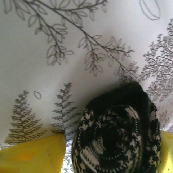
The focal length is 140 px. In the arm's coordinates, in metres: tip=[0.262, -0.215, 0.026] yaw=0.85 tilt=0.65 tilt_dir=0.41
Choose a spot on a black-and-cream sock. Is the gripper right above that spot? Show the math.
Black-and-cream sock: at (114, 137)
Spot straight below the gripper: (96, 122)
Gap right in the image: about -0.002 m
Gap up in the image: about 0.016 m (measured parallel to the ground, though from here the point appears below the landing spot)
Image right, in the arm's axes = (cos(yaw), sin(yaw)) = (cos(0.85), sin(0.85)) = (0.660, 0.751)
Image up, in the arm's axes = (-sin(yaw), cos(yaw)) = (-0.751, 0.660)
Move = gap right * image right + gap up * image up = -0.002 * (0.660, 0.751) + 0.016 * (-0.751, 0.660) = (-0.013, 0.009) m
New position = tip + move = (0.262, -0.215) + (-0.013, 0.009) = (0.249, -0.206) m
Distance to move = sqrt((-0.013)^2 + 0.009^2) = 0.016 m
Lined up (within 0.02 m)? 0.016 < 0.02, so yes
